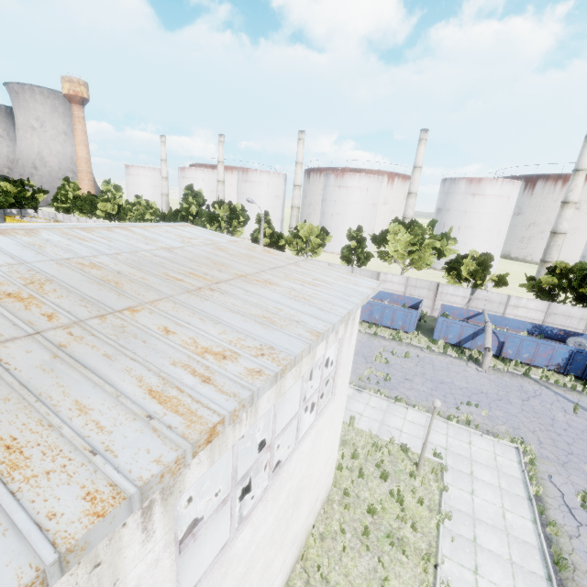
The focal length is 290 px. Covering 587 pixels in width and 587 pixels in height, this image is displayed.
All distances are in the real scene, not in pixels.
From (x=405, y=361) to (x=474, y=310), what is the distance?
1067cm

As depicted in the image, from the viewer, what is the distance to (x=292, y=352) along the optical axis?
433 centimetres

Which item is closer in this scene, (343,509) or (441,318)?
(343,509)

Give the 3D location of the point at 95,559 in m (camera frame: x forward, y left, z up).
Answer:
(2.46, 1.66, -2.24)

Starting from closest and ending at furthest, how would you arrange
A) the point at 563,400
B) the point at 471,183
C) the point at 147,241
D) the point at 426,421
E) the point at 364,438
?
the point at 147,241
the point at 364,438
the point at 426,421
the point at 563,400
the point at 471,183

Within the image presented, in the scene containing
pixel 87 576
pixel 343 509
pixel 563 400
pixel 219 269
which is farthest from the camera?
pixel 563 400

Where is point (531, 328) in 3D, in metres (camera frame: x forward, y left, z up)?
(25.06, -20.32, -3.02)

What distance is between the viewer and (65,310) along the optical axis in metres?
4.30

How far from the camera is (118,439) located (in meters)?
2.51

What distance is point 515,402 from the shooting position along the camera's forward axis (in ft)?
57.8

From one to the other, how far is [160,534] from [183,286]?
399 centimetres

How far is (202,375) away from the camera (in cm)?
349

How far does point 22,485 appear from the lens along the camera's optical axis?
205 centimetres

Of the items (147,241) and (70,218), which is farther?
(70,218)

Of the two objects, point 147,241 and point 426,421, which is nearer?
point 147,241

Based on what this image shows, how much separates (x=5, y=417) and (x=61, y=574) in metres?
1.44

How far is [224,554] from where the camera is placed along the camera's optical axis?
459 centimetres

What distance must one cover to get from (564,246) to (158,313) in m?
101

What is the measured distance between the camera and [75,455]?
7.61ft

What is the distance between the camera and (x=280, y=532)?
674 cm

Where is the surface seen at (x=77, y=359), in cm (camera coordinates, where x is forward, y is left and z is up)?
(337, 248, -75)

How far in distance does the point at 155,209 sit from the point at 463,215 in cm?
5866

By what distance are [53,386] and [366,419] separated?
14657 millimetres
